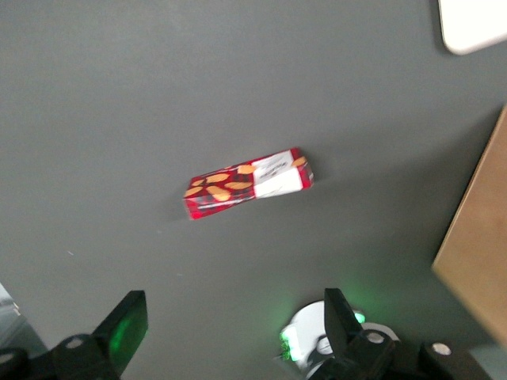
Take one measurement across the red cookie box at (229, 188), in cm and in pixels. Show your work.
Physical size ≈ 21.0 cm
Edge pixels: (184, 201), (309, 165)
Apparent size = √((309 - 184)² + (201 - 165)²) = 130 px
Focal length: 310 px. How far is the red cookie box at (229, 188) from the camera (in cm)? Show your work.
Depth = focal length × physical size / apparent size = 310 × 21.0 / 130 = 50.1 cm
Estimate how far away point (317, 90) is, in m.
0.54
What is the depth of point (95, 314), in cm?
72.3
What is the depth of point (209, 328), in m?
0.74
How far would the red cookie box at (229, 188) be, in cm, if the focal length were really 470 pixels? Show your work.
Depth = focal length × physical size / apparent size = 470 × 21.0 / 130 = 75.9 cm
